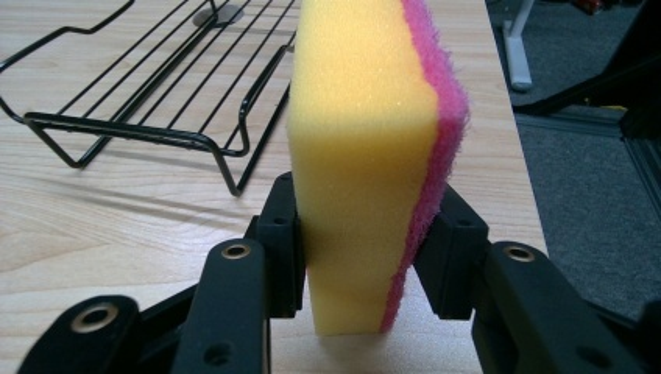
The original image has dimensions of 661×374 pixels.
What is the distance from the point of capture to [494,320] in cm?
6.8

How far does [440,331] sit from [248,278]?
105 mm

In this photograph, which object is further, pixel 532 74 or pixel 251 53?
pixel 532 74

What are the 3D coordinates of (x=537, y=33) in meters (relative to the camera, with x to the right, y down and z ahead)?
(0.875, -0.648, 1.420)

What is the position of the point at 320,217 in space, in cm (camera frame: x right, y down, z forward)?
(-0.2, 0.6, 6.6)

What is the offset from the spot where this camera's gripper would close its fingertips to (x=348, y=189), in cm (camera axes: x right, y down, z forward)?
(-0.6, -0.6, -5.4)

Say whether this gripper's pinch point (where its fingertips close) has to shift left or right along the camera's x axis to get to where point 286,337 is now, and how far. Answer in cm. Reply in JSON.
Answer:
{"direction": "left", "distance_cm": 2.7}

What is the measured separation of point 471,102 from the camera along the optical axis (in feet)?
0.737

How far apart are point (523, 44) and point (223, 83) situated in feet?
4.950

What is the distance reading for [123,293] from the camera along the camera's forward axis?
15.6 cm

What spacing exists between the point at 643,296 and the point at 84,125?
3.378ft

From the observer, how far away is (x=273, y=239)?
73mm

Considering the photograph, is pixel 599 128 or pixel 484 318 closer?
pixel 484 318

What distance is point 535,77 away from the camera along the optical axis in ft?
4.063

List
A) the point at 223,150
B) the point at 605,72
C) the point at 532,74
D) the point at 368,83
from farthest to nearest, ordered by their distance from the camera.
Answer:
the point at 532,74, the point at 605,72, the point at 223,150, the point at 368,83

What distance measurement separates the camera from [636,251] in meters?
0.803

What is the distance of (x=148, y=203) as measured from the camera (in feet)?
0.614

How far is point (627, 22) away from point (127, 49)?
1.923 meters

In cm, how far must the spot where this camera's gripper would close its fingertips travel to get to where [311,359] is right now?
6.7

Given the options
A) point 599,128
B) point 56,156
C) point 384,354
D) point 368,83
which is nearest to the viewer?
point 368,83

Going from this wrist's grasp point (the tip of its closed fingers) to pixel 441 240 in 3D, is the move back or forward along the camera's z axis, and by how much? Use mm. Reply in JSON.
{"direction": "back", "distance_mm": 36}

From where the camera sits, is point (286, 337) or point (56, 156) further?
point (56, 156)

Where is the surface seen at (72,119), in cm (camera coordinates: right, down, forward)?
(-12.6, -3.3, 16.5)

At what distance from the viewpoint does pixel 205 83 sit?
0.840 ft

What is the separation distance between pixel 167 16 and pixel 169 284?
28.4cm

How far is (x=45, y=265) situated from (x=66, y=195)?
4.5cm

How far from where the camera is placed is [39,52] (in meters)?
0.304
